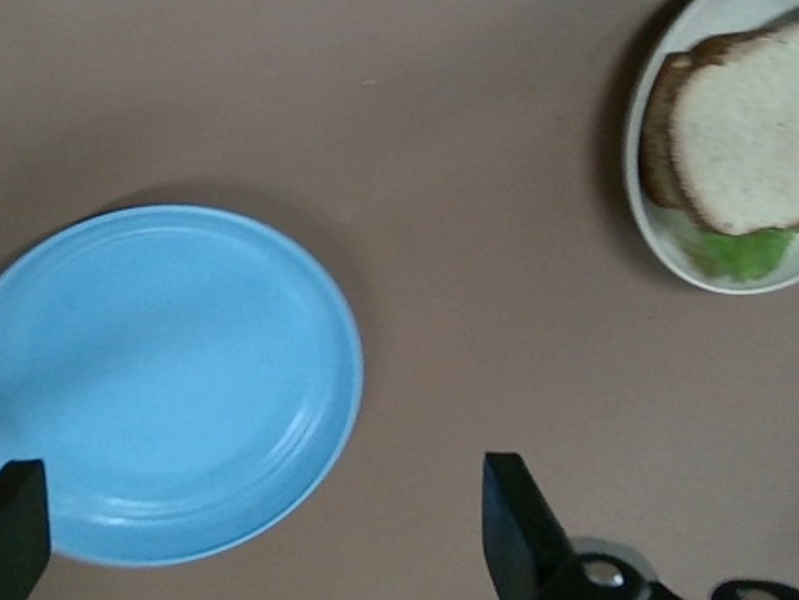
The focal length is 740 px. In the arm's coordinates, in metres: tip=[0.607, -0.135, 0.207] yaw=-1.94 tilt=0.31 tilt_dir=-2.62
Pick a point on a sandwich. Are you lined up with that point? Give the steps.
Sandwich: at (790, 116)
Spot straight below the gripper: (194, 214)
Gap right in the picture ≈ 0.316 m
Gap up in the picture ≈ 0.032 m
Picture right, in the arm's axes = (cos(yaw), sin(yaw)) = (cos(-1.94), sin(-1.94)) = (-0.361, -0.933)
Picture up, in the arm's axes = (-sin(yaw), cos(yaw)) = (0.933, -0.361)
Move = gap right * picture right + gap up * picture up = 0.316 * (-0.361, -0.933) + 0.032 * (0.933, -0.361) = (-0.084, -0.306) m
New position = tip + move = (0.607, -0.135) + (-0.084, -0.306) = (0.523, -0.441) m
Length of the move = sqrt((-0.084)^2 + (-0.306)^2) = 0.317 m
Lined up (within 0.02 m)? 0.317 >= 0.02, so no
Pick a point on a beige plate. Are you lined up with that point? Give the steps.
Beige plate: at (667, 232)
Spot straight below the gripper: (194, 214)
Gap right in the picture ≈ 0.275 m
Gap up in the picture ≈ -0.040 m
Picture right, in the arm's axes = (cos(yaw), sin(yaw)) = (cos(-1.94), sin(-1.94)) = (-0.361, -0.933)
Picture up, in the arm's axes = (-sin(yaw), cos(yaw)) = (0.933, -0.361)
Move = gap right * picture right + gap up * picture up = 0.275 * (-0.361, -0.933) + (-0.040) * (0.933, -0.361) = (-0.137, -0.242) m
New position = tip + move = (0.607, -0.135) + (-0.137, -0.242) = (0.470, -0.377) m
Length of the move = sqrt((-0.137)^2 + (-0.242)^2) = 0.278 m
Lined up (within 0.02 m)? 0.278 >= 0.02, so no
